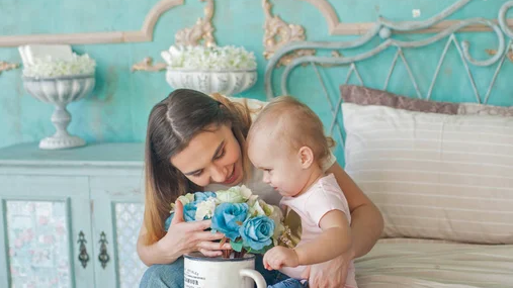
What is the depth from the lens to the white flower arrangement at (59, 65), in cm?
282.8
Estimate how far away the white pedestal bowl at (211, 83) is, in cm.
266.4
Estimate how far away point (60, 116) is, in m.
2.89
